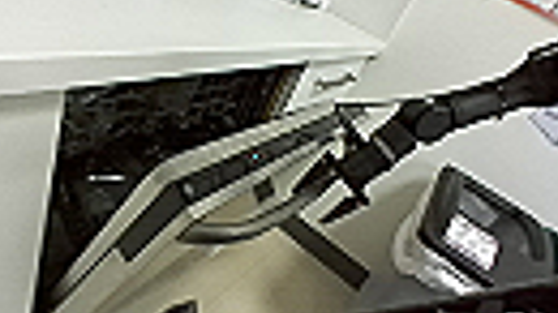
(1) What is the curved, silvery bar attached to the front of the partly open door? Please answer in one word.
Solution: Handle
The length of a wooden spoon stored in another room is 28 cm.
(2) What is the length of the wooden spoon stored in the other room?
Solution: The wooden spoon is 28 cm long.
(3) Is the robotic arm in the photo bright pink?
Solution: No, it is black.
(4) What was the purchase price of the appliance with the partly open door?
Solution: The photo cannot tell.
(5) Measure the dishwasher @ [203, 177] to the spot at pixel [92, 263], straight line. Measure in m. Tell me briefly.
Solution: Straight line: 0.25 meters.
